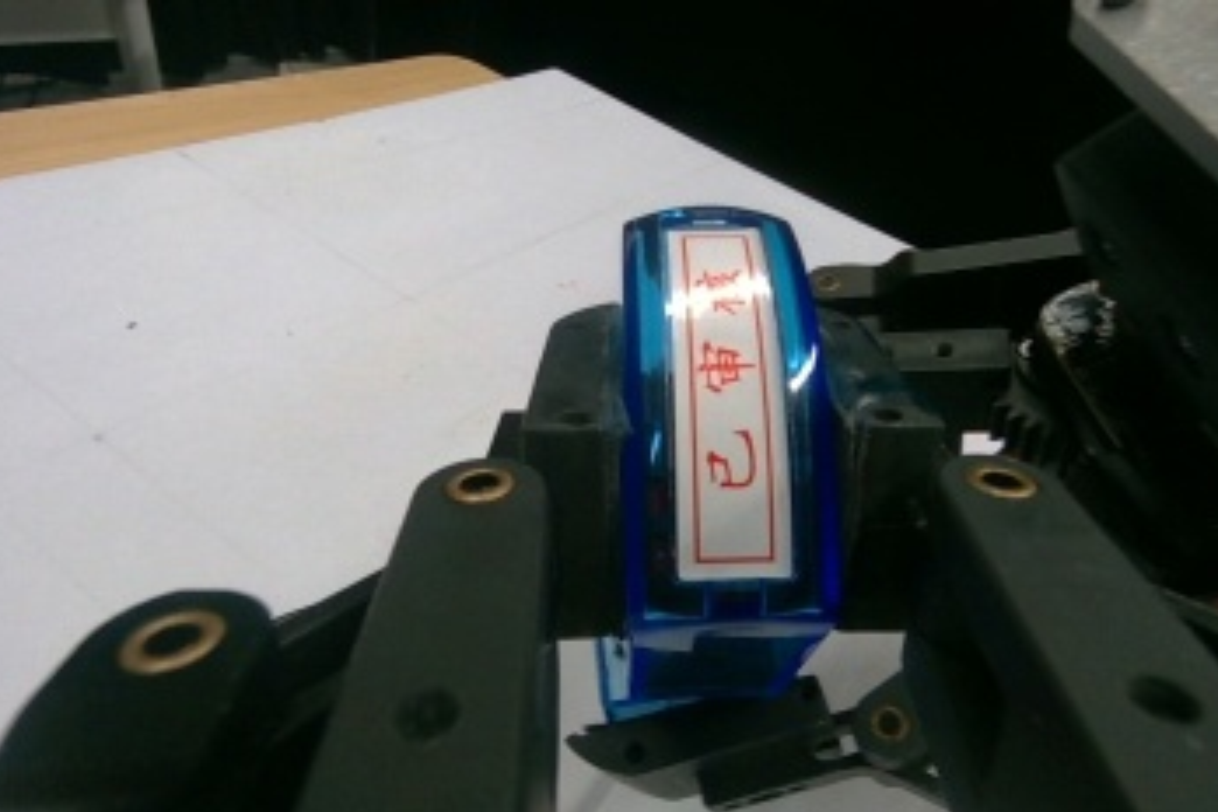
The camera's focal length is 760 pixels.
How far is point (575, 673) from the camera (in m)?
0.20
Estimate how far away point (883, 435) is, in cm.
8.1
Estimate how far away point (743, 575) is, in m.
0.09
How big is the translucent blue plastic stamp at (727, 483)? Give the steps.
Real size ≈ 6.7 cm
Opposite edges: (715, 693), (743, 211)
Size in the image = sqrt((743 - 715)^2 + (693 - 211)^2) = 483 px
